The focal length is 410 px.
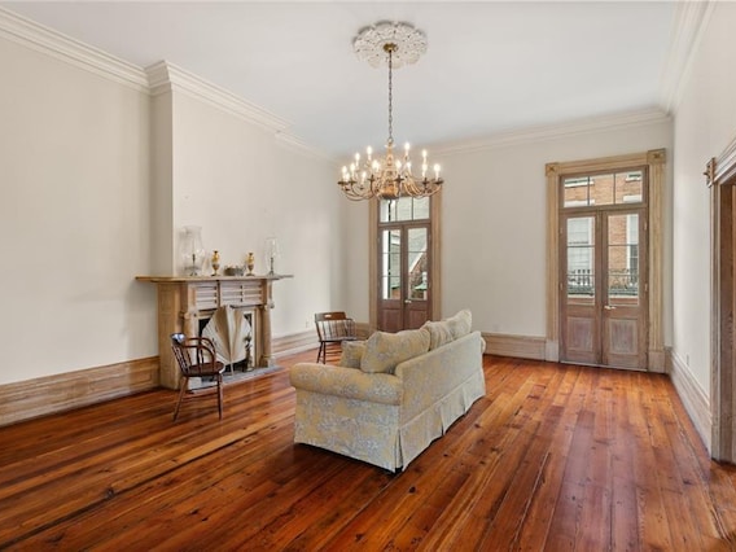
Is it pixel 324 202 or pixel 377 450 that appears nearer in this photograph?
pixel 377 450

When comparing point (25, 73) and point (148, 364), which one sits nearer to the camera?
point (25, 73)

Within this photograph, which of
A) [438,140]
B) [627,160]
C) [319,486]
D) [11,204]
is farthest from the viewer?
[438,140]

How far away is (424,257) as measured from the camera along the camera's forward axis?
752 centimetres

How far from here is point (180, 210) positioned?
4910 mm

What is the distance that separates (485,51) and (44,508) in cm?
511

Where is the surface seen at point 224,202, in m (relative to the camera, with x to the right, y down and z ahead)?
(-1.94, -0.99, 5.55)

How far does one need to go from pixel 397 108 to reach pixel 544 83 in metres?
1.87

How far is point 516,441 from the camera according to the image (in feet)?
11.3

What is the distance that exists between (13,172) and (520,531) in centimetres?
499

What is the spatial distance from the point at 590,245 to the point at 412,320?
3194 millimetres

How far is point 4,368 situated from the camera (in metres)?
3.74

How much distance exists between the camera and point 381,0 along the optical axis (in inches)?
135

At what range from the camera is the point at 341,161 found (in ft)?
26.7

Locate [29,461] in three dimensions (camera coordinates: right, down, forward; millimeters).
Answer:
(-2534, 1390, 3058)

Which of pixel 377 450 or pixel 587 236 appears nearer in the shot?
pixel 377 450

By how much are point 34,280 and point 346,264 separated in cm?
519

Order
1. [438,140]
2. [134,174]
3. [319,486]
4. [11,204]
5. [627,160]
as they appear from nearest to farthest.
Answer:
[319,486]
[11,204]
[134,174]
[627,160]
[438,140]

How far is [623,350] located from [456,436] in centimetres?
374

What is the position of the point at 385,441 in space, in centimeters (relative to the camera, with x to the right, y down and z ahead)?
(12, 118, 293)

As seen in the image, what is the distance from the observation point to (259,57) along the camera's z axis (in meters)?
4.34

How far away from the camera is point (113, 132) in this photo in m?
4.57

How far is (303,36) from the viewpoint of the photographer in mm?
3926
